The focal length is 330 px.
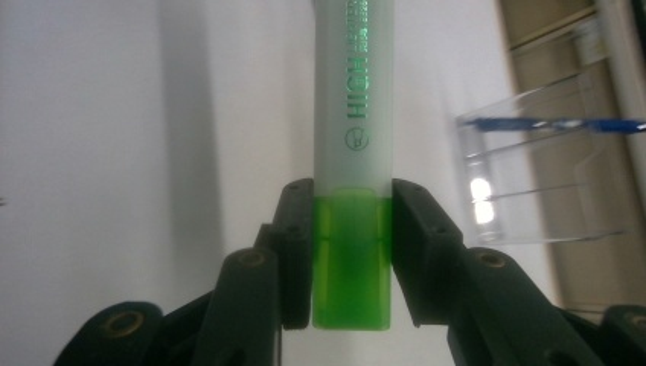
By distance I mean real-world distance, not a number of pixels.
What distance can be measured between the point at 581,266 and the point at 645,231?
25.4cm

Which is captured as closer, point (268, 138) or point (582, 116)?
point (268, 138)

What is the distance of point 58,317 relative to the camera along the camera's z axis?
104 mm

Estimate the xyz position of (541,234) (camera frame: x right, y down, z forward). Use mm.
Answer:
(179, 42, 269)

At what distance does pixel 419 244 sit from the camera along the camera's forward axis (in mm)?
72

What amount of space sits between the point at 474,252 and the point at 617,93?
5.267 ft

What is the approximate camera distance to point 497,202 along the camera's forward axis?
0.967ft

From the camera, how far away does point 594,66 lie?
1.263 m

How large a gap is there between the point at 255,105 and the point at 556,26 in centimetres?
163.2

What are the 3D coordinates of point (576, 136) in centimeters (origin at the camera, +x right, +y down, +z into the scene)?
(19.2, -3.5, 24.8)

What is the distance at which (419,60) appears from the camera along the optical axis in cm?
29.5

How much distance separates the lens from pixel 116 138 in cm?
12.5

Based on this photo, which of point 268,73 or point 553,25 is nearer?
point 268,73

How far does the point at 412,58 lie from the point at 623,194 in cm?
147.3

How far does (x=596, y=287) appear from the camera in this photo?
135.3 centimetres

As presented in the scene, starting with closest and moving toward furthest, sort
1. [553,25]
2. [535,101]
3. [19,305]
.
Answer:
[19,305], [535,101], [553,25]

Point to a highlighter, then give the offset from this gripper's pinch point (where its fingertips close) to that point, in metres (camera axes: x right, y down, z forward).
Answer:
(352, 138), offset (-0.001, -0.018, -0.031)

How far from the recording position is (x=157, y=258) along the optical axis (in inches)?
4.97
